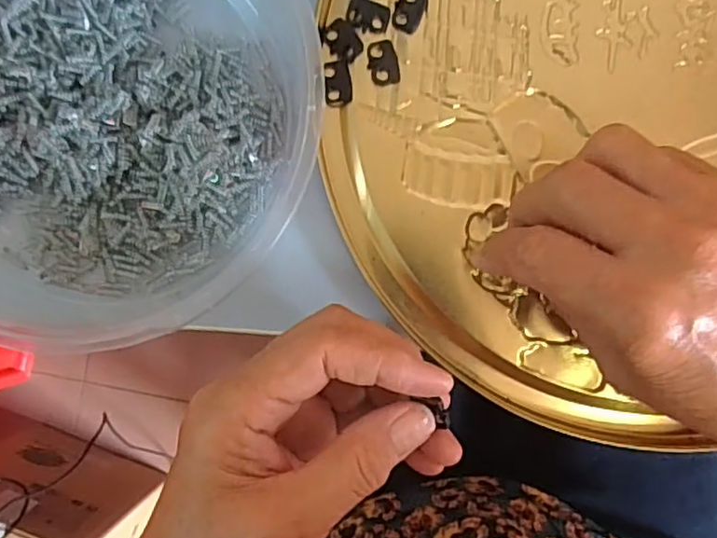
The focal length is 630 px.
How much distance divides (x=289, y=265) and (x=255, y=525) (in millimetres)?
116

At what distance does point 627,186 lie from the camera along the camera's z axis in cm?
21.4

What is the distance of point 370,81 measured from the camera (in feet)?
0.912

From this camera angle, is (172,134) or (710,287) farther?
(172,134)

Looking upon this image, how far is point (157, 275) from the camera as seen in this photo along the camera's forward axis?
0.274m

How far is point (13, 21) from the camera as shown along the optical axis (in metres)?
0.264

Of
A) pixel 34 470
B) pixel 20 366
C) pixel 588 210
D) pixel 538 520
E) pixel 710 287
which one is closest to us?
pixel 710 287

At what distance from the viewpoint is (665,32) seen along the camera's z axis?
0.899ft

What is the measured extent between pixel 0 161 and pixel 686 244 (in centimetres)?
26.3

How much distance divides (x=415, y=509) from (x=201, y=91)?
24.4 centimetres

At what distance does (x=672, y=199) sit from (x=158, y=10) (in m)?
0.221

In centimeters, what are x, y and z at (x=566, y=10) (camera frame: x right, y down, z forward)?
(9.0, -11.2, 27.6)

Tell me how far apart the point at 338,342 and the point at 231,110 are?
0.119 metres

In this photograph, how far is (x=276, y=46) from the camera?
10.94 inches

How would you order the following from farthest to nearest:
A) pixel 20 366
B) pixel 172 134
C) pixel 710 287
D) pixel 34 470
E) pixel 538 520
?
pixel 20 366
pixel 34 470
pixel 538 520
pixel 172 134
pixel 710 287

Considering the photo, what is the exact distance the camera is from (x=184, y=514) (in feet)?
0.684

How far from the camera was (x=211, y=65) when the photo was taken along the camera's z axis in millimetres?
273

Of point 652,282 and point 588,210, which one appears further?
point 588,210

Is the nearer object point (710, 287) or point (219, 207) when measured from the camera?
point (710, 287)

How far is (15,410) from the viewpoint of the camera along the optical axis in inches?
36.32

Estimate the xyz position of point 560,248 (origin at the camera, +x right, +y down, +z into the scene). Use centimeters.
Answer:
(6.9, -0.7, 21.5)

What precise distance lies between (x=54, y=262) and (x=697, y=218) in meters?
0.251

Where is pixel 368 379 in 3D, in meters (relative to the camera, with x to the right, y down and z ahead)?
(0.003, 0.038, 0.212)
